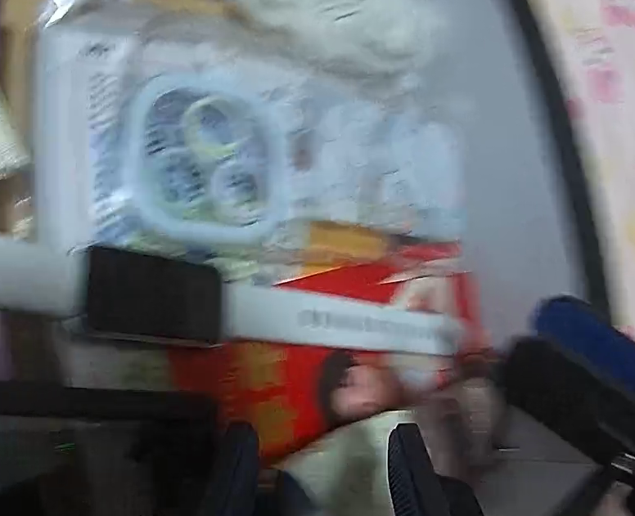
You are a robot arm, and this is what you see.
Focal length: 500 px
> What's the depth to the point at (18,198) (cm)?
11.1 centimeters.
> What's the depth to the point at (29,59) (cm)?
12.0 centimeters.
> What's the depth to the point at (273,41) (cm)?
17.3 centimeters.
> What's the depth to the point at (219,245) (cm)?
13.9 centimeters.
